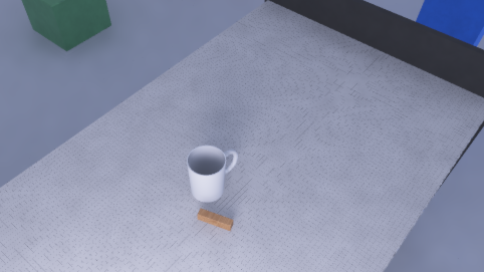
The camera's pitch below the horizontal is 48 deg.
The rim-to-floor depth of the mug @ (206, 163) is 4 in.
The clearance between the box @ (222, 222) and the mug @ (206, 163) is 1 in.
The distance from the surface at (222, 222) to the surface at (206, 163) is 5 in.
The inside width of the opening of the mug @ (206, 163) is 3 in.
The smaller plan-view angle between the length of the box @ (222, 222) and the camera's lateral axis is 21 deg.
